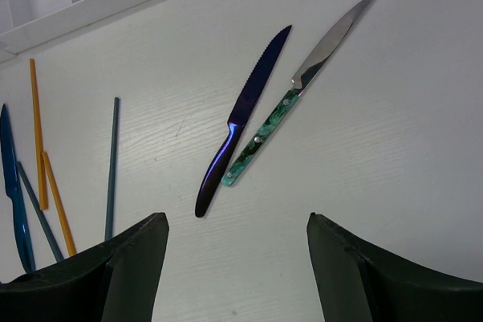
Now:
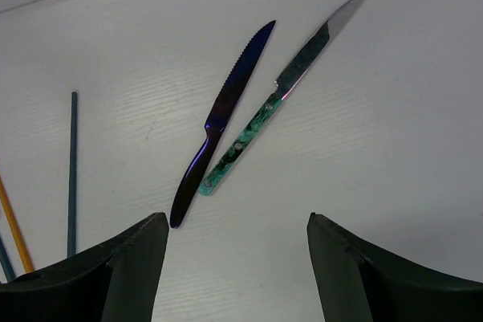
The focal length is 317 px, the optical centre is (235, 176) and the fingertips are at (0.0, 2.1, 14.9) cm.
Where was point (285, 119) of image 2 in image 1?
[302, 113]
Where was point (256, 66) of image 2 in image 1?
[274, 66]
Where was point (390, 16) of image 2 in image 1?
[401, 12]
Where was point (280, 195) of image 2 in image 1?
[298, 186]
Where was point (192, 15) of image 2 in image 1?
[217, 26]
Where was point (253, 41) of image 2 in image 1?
[272, 44]
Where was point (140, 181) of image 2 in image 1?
[169, 174]
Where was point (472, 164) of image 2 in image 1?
out of view
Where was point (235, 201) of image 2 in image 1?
[255, 191]
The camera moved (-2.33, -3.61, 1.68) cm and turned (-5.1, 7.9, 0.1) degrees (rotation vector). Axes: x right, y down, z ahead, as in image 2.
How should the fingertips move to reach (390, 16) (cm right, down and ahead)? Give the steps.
In image 1: (401, 12)
Lens distortion: small
Without the rotation = (401, 12) rotated by (5.1, -7.9, -0.1) degrees = (355, -14)
Disparity in x = 355 − 390 = -35 px
Pixels from centre = 355 − 235 = 120 px
Depth = (focal length × move right − pixels from centre × move ahead) / disparity = (317 × (-2.33) − 120 × 1.68) / (-35) = (-738.61 − 201.6) / (-35) = -940.21 / (-35) = 26.9 cm
Right of the camera ≈ 13.3 cm
Down from the camera ≈ -13.7 cm
From the fingertips = (right, down, depth) − fingertips = (13.3, -13.7, 26.9) − (0.0, 2.1, 14.9) = (13.3, -15.8, 12.0) cm
If I closed now, would that point be between the fingertips? no
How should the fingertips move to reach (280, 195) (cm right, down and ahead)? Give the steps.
In image 1: (298, 186)
Lens distortion: small
Without the rotation = (298, 186) rotated by (5.1, -7.9, -0.1) degrees = (254, 158)
Disparity in y = 158 − 195 = -37 px
Pixels from centre = 158 − 176 = -18 px
Depth = (focal length × move down − pixels from centre × move ahead) / disparity = (317 × (-3.61) − (-18) × 1.68) / (-37) = (-1144.37 − (-30.24)) / (-37) = -1114.13 / (-37) = 30.1 cm
Right of the camera = (x − centre x) × depth / focal length = (280 − 235) × 30.1 / 317 = 4.3 cm
Down from the camera = (y − centre y) × depth / focal length = (195 − 176) × 30.1 / 317 = 1.8 cm
From the fingertips = (right, down, depth) − fingertips = (4.3, 1.8, 30.1) − (0.0, 2.1, 14.9) = (4.3, -0.3, 15.2) cm
If I closed now, would that point be between the fingertips? no
